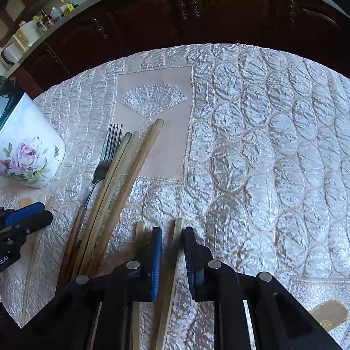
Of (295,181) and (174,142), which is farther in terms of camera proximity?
(174,142)

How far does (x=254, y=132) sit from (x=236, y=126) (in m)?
0.018

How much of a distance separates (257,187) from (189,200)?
0.183 feet

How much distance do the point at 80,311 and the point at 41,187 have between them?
0.221m

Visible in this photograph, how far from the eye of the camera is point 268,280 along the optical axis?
0.193 ft

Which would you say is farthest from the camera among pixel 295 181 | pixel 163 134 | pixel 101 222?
pixel 163 134

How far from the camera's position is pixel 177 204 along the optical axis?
132mm

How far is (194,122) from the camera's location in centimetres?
15.9

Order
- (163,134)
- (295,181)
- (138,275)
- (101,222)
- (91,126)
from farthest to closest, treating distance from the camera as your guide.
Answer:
(91,126)
(163,134)
(101,222)
(295,181)
(138,275)

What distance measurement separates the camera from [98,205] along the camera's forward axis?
14.7 cm

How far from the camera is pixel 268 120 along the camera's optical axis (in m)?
0.138

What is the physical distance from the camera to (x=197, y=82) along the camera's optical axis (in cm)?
15.6

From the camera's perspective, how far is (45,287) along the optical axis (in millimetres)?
117

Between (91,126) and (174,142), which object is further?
(91,126)

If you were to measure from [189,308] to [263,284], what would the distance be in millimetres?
65

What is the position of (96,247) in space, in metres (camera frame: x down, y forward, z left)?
(0.064, 0.129, 0.072)

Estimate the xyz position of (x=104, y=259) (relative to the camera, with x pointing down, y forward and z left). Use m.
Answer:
(0.073, 0.122, 0.061)

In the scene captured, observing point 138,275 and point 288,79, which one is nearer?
point 138,275

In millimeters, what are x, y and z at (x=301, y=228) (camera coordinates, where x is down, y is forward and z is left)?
(39, 98, -100)

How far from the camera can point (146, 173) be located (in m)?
0.151

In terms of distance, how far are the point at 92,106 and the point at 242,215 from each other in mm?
228

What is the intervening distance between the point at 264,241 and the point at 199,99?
14.3 centimetres

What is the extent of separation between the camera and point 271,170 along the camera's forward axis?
125 mm
